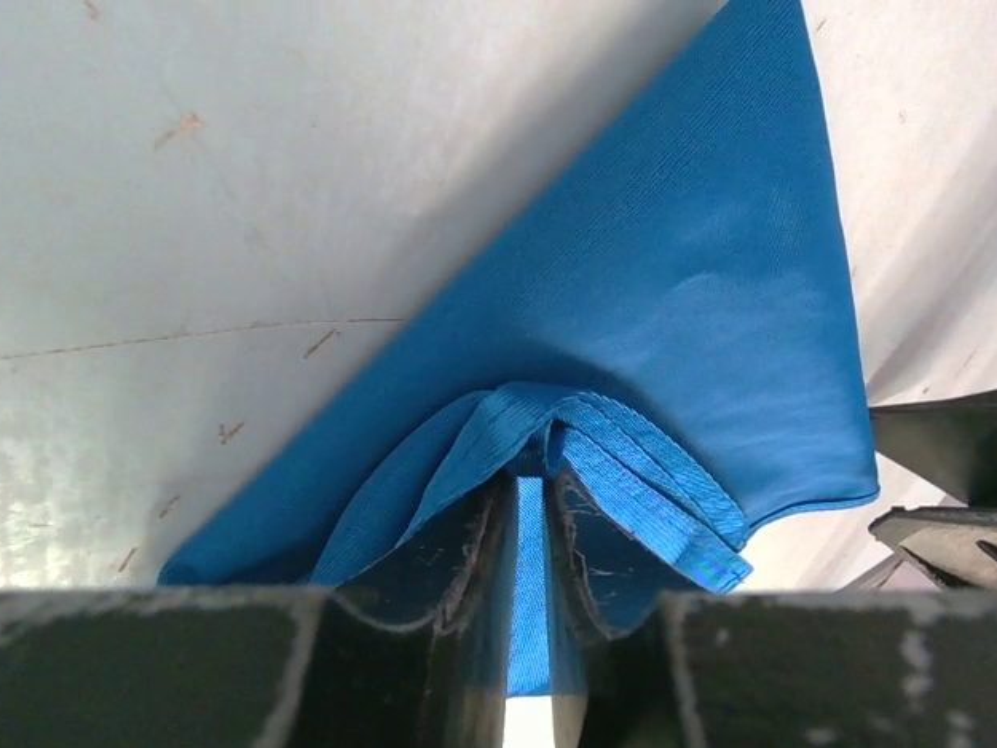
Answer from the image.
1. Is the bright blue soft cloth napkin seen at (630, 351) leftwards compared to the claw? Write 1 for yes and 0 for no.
0
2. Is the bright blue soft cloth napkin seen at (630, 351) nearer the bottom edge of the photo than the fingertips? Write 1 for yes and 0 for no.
0
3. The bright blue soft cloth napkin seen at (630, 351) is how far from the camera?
Approx. 15.2 cm
